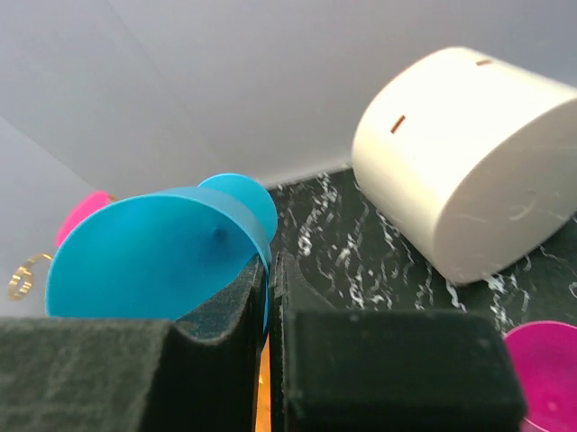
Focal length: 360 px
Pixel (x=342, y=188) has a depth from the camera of 0.718 m.
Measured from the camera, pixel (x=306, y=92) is 0.663 m away.
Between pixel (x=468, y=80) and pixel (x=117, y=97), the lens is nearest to pixel (x=468, y=80).
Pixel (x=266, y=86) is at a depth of 0.665 m.
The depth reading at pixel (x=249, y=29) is 0.587 m.
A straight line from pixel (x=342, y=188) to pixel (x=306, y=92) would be 0.199 m long.
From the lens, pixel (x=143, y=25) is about 0.604 m away.
